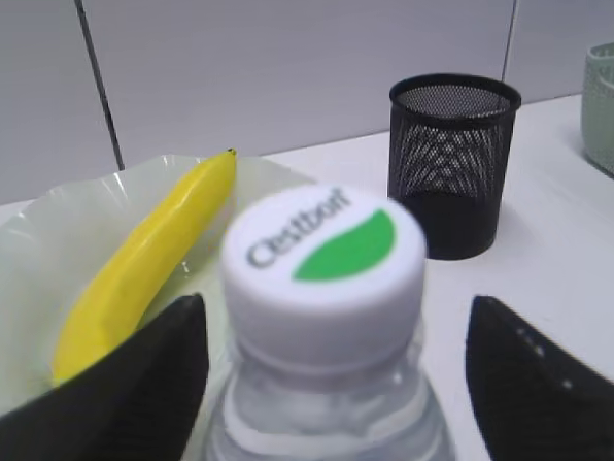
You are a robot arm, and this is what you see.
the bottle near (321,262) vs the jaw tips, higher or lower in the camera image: higher
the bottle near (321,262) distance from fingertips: 51 millimetres
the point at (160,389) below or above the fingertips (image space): below
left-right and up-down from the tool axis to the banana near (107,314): left by 112 millimetres, then down by 76 millimetres
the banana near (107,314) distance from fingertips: 178 millimetres
